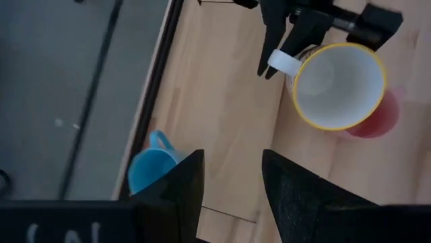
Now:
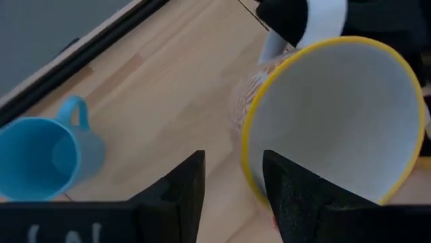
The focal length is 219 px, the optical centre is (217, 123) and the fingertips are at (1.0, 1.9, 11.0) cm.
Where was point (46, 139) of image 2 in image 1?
[159, 160]
